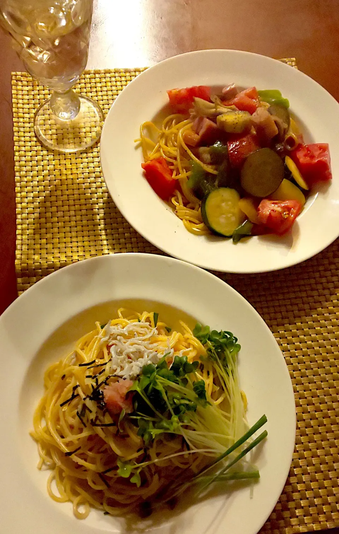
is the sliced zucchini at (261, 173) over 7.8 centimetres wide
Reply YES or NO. NO
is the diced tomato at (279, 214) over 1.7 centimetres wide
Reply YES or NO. YES
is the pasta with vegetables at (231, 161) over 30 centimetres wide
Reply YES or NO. NO
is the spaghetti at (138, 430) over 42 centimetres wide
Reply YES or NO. NO
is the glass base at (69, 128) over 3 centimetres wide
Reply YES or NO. YES
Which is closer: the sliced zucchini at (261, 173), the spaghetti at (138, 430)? the spaghetti
